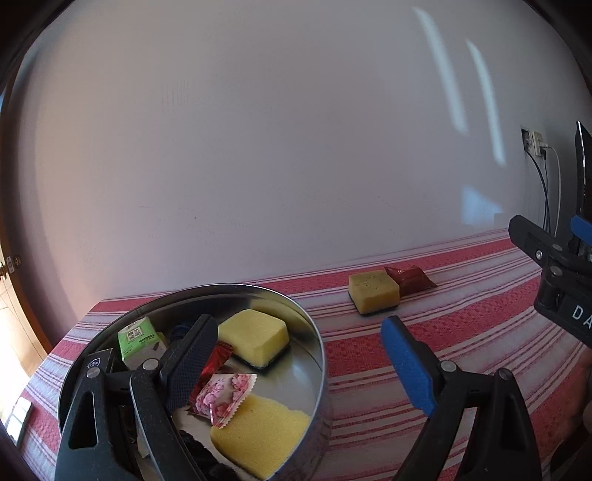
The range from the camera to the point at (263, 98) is 331 millimeters.
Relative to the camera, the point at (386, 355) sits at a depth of 202 millimeters.
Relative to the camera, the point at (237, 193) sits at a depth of 389 millimeters.
